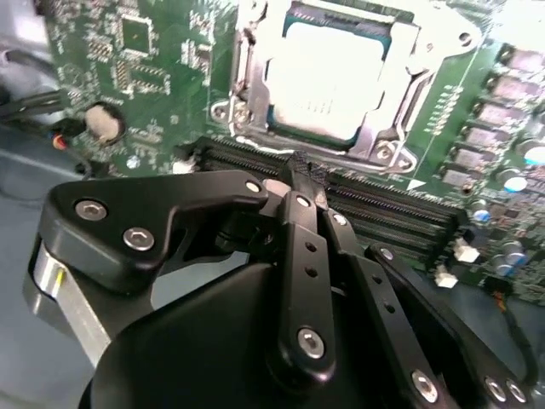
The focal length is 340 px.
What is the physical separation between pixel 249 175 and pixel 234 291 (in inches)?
2.03

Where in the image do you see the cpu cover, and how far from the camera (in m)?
(255, 69), 0.147 m

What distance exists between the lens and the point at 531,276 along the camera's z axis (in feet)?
0.584

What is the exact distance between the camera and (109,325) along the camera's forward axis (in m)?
0.064

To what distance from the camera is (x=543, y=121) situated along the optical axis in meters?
0.133

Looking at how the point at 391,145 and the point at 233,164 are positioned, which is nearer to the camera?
the point at 391,145

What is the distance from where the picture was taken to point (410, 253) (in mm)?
187

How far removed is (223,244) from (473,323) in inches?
5.69

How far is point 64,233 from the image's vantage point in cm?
6.7

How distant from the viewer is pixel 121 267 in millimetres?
67

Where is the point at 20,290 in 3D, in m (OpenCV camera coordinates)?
(-0.111, 0.039, 0.147)

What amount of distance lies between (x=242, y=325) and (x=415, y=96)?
0.386 feet

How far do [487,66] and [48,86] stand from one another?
23.5 cm

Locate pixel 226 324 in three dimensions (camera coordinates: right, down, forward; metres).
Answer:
(-0.009, 0.025, 0.068)

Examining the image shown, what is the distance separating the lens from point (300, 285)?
2.99 inches

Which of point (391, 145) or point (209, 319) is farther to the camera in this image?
point (391, 145)

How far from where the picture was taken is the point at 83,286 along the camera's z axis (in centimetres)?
6.8

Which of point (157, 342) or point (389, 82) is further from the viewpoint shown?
point (389, 82)
